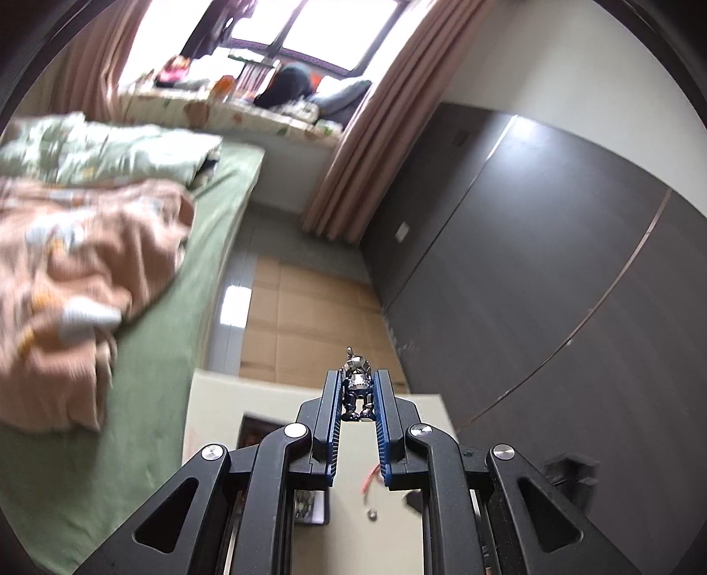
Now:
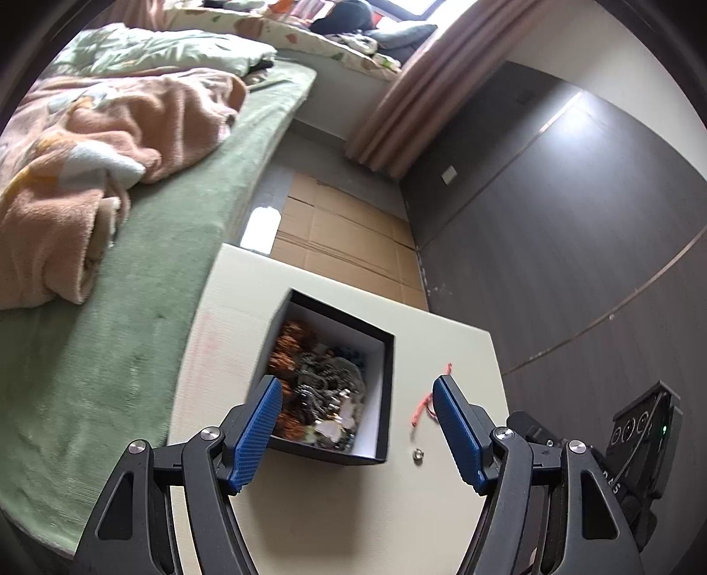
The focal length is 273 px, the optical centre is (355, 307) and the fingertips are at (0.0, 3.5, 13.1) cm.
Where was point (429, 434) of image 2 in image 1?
[380, 496]
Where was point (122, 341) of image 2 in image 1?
[136, 454]
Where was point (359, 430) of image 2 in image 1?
[315, 502]
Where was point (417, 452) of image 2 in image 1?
[370, 512]
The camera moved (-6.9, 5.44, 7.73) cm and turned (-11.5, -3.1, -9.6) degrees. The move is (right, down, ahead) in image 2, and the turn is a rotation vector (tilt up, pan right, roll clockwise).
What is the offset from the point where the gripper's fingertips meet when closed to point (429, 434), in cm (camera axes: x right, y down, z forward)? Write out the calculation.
Match in image 1: (380, 496)
Lens distortion: too large to triangulate
Depth by eye ≈ 27.9 cm
Right of the camera ≈ 8.4 cm
Down from the camera ≈ 14.5 cm
From the fingertips = (right, down, depth) - fingertips = (8.4, 14.5, 27.9) - (0.0, 3.5, 13.1) = (8.4, 11.0, 14.8) cm
Between the fingers? no
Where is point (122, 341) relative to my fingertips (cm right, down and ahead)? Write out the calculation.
Match in image 1: (136, 454)
Lens distortion: too large to triangulate
Depth by eye ≈ 16.2 cm
Right of the camera ≈ -19.3 cm
Down from the camera ≈ 2.8 cm
From the fingertips = (right, down, depth) - fingertips = (-19.3, 2.8, 16.2) - (0.0, 3.5, 13.1) = (-19.3, -0.7, 3.1) cm
Between the fingers? no
